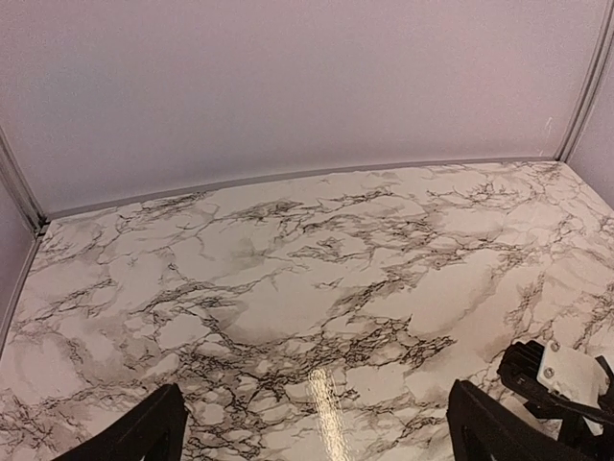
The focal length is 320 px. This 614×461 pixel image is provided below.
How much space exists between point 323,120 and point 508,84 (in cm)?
38.4

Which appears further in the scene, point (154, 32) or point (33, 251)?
point (33, 251)

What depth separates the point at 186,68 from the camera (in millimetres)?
391

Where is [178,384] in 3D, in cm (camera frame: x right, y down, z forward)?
(-13.0, 14.3, 27.5)

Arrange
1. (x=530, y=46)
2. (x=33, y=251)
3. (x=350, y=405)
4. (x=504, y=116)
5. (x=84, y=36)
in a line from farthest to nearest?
(x=504, y=116)
(x=530, y=46)
(x=33, y=251)
(x=84, y=36)
(x=350, y=405)

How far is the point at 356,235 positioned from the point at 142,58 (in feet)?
1.276

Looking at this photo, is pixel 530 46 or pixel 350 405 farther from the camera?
pixel 530 46

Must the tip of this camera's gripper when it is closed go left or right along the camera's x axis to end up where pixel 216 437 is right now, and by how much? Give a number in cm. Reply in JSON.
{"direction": "left", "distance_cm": 8.7}

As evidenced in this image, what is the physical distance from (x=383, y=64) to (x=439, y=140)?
198 mm

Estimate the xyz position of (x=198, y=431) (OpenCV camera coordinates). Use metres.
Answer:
(-0.103, 0.175, 0.244)

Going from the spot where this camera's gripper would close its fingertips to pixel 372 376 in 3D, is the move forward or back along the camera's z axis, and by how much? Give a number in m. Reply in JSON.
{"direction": "forward", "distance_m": 0.196}

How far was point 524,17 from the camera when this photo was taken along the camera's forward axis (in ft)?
1.344

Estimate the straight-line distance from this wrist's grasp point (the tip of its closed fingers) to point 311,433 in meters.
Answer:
0.197

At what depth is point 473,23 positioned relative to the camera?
415mm

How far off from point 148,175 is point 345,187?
1.076ft

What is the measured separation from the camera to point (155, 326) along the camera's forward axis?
320 millimetres

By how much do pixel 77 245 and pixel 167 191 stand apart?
0.171 metres

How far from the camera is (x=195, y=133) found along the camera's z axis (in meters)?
0.463

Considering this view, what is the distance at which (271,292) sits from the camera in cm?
35.8

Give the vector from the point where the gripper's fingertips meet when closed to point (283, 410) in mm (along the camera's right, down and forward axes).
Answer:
(-28, 103, 172)

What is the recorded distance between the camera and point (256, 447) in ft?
0.783

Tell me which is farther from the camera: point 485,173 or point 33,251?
point 485,173

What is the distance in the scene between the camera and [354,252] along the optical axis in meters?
0.405

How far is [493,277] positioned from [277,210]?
0.310 meters

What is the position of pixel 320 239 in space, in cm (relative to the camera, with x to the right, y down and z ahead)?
(1.0, 0.3, 41.9)

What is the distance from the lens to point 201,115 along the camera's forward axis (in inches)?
17.54

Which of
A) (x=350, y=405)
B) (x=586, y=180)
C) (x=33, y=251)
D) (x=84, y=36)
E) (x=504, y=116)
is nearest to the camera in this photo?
(x=350, y=405)
